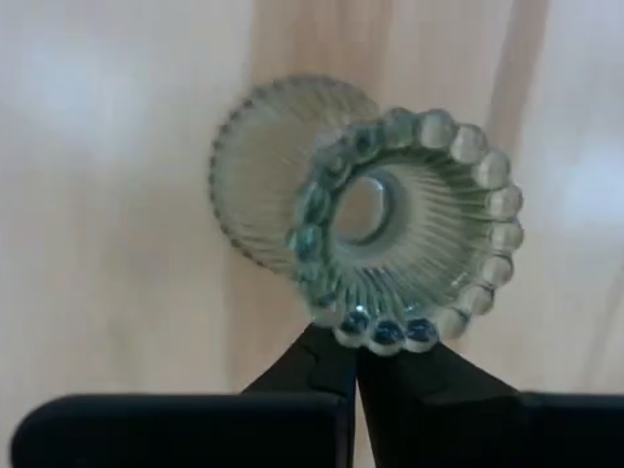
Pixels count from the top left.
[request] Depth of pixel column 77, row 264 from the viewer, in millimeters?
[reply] 145 millimeters or so.
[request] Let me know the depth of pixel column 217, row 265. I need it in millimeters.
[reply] Depth: 155 millimeters.
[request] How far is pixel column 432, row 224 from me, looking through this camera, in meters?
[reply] Somewhere near 0.087 meters.
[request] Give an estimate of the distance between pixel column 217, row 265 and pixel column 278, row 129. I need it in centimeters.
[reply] approx 5.4 centimeters
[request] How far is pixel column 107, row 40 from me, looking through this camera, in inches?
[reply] Maybe 5.2 inches.
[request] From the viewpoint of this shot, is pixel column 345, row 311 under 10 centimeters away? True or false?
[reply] True.
